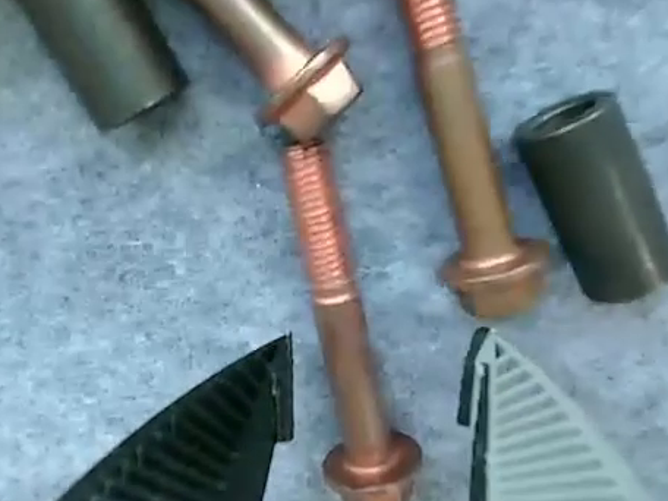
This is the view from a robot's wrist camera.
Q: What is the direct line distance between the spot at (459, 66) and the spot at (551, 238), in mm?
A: About 39 millimetres, straight-line.
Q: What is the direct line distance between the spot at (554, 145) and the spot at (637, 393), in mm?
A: About 65 millimetres, straight-line.
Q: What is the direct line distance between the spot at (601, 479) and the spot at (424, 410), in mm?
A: About 53 millimetres, straight-line.
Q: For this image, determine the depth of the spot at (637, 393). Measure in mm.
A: About 137 millimetres.
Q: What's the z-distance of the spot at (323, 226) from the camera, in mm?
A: Its depth is about 117 millimetres.
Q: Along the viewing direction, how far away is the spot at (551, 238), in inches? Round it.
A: Approximately 5 inches.
